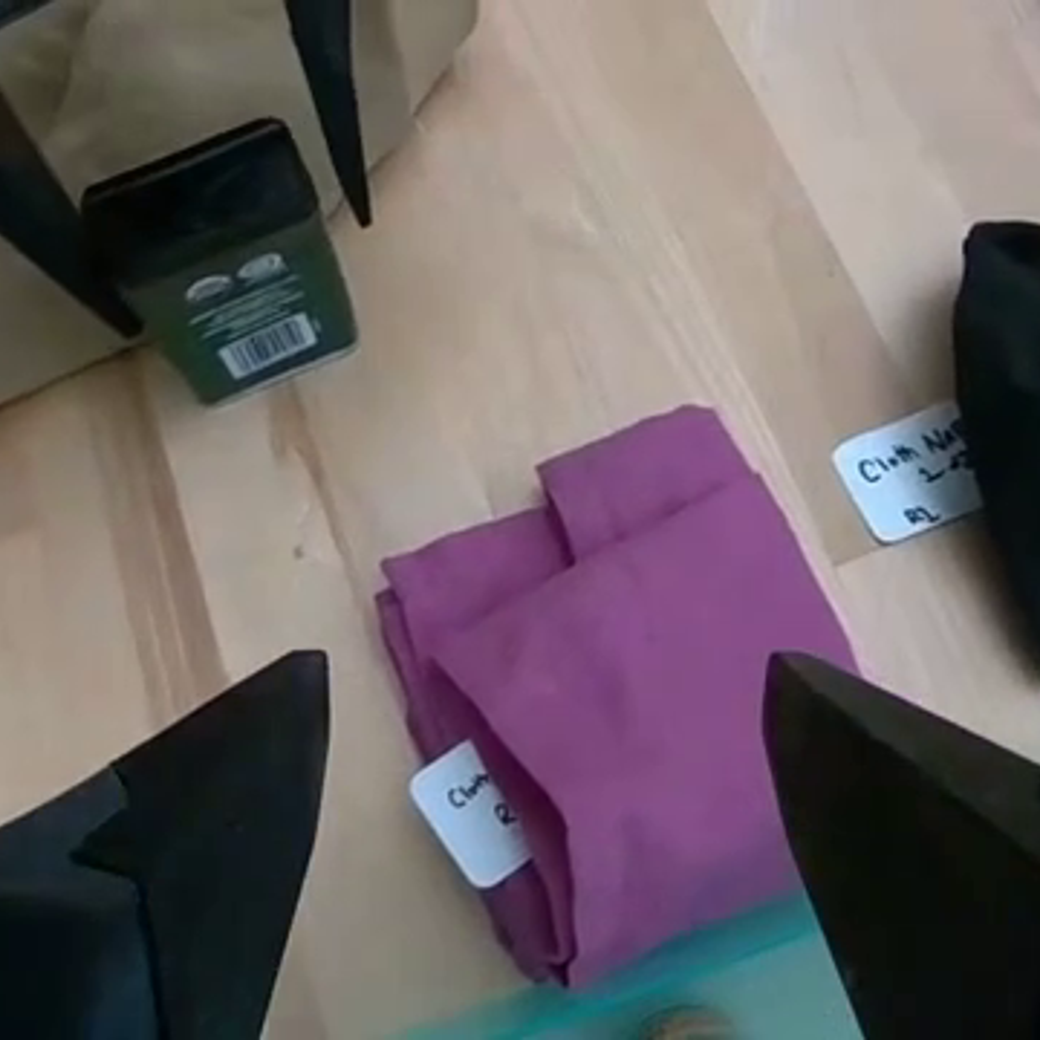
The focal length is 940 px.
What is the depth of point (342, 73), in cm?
22.7
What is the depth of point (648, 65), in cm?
34.0
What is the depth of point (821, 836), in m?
0.091
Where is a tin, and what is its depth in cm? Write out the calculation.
Position in the image: (223, 261)
Opposite edges: (131, 305), (326, 225)
Size in pixels = √((326 − 131)² + (305 − 225)²) = 211 px
Actual size ≈ 5.6 cm
Distance = focal length × actual size / size in pixels = 940 × 5.6 / 211 = 24.9 cm
